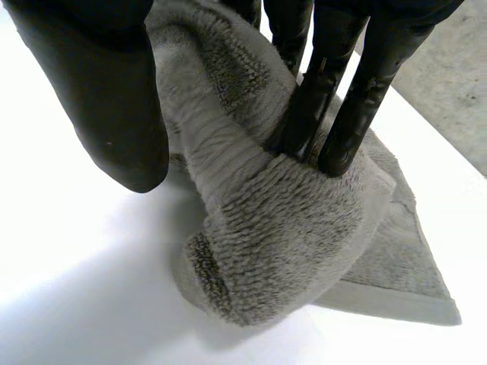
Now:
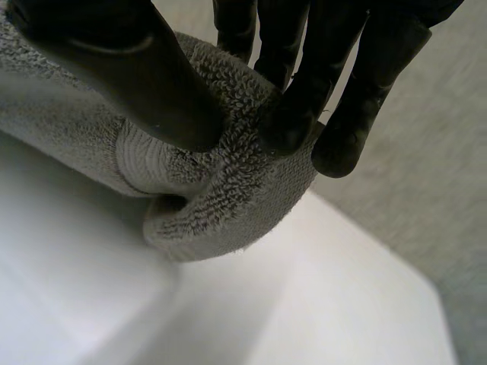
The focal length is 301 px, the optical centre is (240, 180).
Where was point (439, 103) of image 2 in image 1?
out of view
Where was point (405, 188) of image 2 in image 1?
out of view
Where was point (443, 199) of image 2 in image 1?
out of view
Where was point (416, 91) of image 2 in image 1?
out of view
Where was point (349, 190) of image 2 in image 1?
out of view
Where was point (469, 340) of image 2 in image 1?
out of view
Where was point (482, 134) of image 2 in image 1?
out of view
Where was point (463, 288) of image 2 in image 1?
out of view
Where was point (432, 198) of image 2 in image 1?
out of view
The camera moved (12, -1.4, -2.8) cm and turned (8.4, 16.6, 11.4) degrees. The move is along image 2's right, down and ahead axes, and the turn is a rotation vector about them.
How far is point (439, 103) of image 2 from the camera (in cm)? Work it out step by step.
Match in image 1: out of view, so can't triangulate
Depth ≈ 53.6 cm
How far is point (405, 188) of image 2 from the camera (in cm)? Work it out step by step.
Match in image 1: out of view, so can't triangulate
Depth ≈ 60.4 cm
